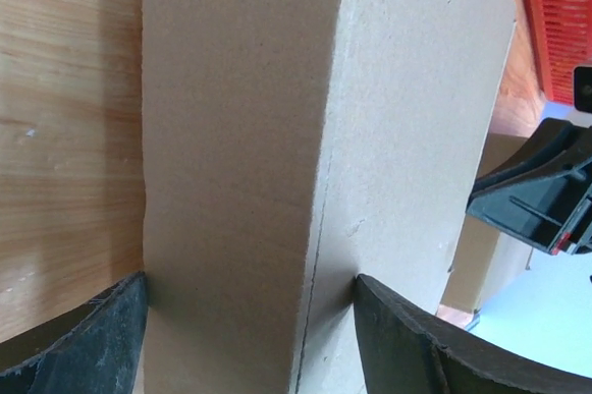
With respect to the gripper tips, the lateral displacement of the cardboard at pixel (320, 82) is 16 mm right.
